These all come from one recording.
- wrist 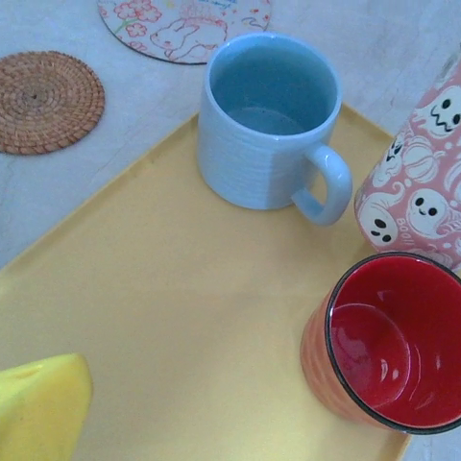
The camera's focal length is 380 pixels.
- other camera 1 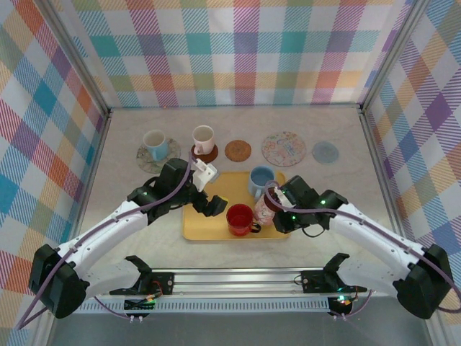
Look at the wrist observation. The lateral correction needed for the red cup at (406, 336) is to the right.
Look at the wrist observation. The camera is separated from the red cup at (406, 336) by 25.7 cm.
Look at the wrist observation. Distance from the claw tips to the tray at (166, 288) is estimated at 18.5 cm.
